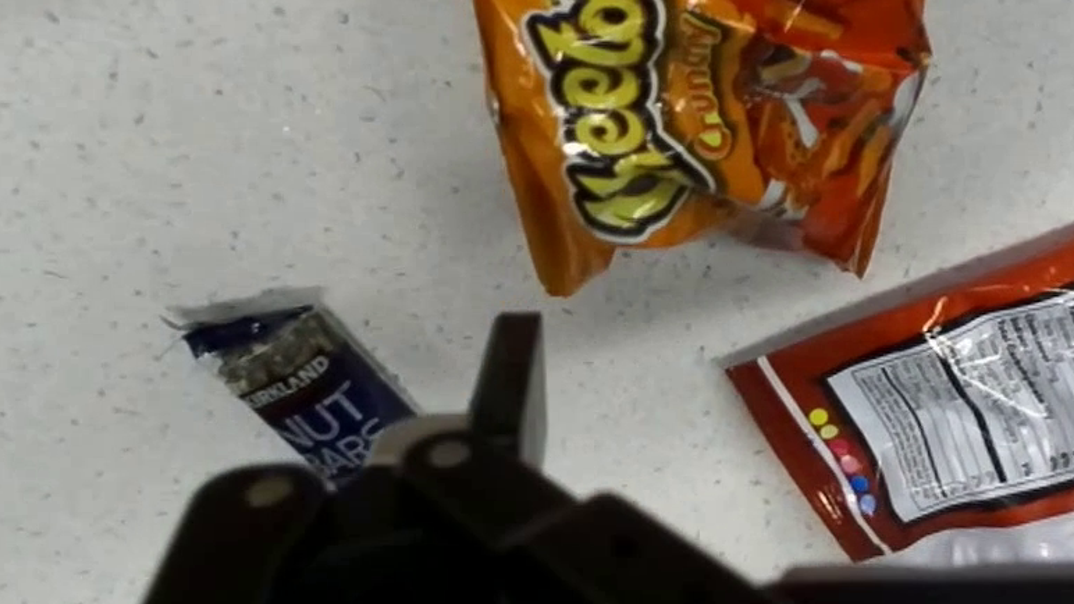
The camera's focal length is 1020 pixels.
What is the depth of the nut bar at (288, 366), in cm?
28.1
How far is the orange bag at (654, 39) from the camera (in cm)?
22.7
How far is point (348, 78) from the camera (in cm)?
26.2
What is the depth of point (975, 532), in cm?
28.8
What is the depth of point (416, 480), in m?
0.107
